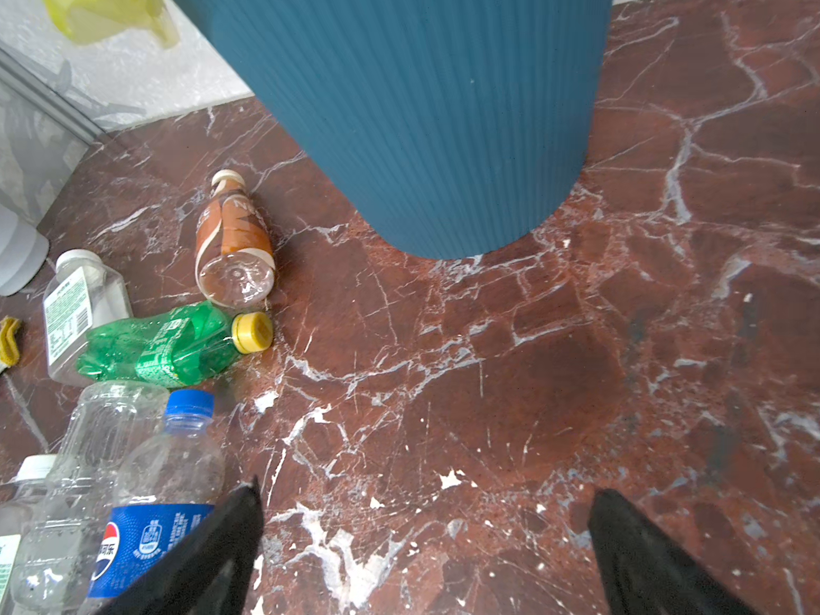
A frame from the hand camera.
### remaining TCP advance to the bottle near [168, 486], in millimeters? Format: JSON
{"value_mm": 90}

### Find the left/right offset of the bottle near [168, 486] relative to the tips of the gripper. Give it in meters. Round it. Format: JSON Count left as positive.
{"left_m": 0.16}

